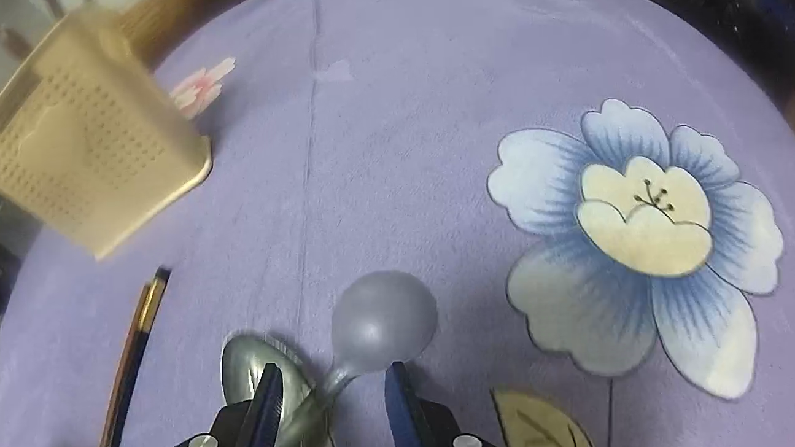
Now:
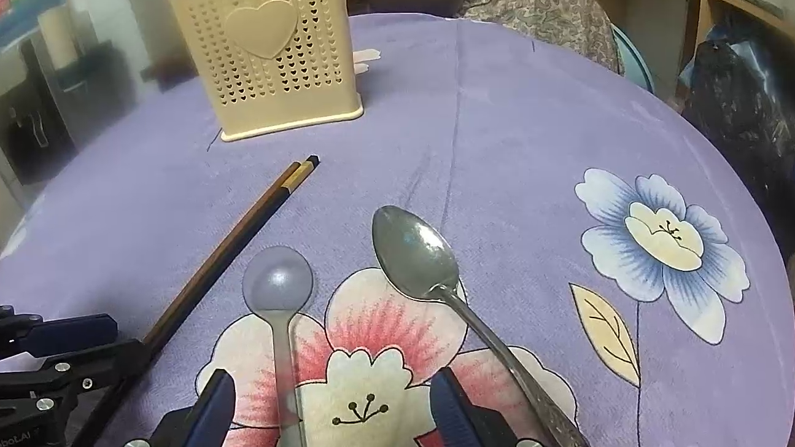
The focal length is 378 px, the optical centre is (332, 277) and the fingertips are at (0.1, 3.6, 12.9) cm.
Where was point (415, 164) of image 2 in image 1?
[263, 233]
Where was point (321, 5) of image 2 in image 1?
[91, 87]
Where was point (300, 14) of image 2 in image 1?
[78, 109]
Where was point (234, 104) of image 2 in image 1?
[83, 226]
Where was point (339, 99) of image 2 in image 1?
[176, 168]
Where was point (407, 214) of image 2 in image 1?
[252, 342]
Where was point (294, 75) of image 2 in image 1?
[114, 171]
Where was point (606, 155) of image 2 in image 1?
[528, 95]
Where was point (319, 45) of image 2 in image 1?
[118, 128]
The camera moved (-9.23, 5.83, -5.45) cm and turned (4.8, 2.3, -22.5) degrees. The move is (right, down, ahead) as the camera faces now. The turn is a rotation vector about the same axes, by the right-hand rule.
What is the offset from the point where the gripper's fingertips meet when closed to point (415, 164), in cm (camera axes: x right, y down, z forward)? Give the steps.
Same point in image 1: (263, 233)
Lens distortion: small
Corrected for the turn = (263, 233) rotated by (-4.8, -2.3, 22.5) degrees = (264, 238)
Parallax in x = 264 - 415 = -151 px
Pixels from centre = 264 - 332 = -68 px
Depth = (focal length * move right - pixels from centre * move ahead) / parallax = (378 * (-9.23) - (-68) * (-5.45)) / (-151) = (-3488.94 - 370.6) / (-151) = -3859.54 / (-151) = 25.6 cm
Right of the camera ≈ 5.9 cm
Down from the camera ≈ -8.1 cm
Offset = (right, down, depth) - fingertips = (5.9, -8.1, 25.6) - (0.1, 3.6, 12.9) = (5.8, -11.7, 12.7) cm
If I closed now, would that point be between the fingertips? no
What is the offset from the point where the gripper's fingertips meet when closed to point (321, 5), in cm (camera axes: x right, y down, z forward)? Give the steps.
Same point in image 1: (91, 87)
Lens distortion: too large to triangulate
Estimated depth ≈ 23.2 cm
Right of the camera ≈ -0.8 cm
Down from the camera ≈ -20.6 cm
Offset = (right, down, depth) - fingertips = (-0.8, -20.6, 23.2) - (0.1, 3.6, 12.9) = (-0.9, -24.2, 10.3) cm
If I closed now, would that point be between the fingertips? no
